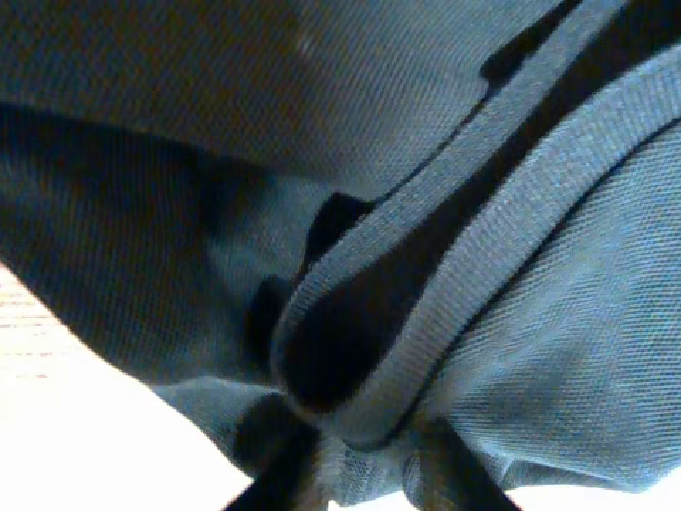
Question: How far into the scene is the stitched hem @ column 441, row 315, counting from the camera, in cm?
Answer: 8.4 cm

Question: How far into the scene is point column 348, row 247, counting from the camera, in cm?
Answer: 8.9 cm

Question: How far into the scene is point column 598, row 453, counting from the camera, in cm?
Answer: 9.6 cm

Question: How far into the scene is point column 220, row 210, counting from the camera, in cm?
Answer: 9.1 cm

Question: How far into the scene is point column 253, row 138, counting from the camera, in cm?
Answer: 7.5 cm

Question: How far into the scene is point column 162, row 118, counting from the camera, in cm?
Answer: 7.2 cm

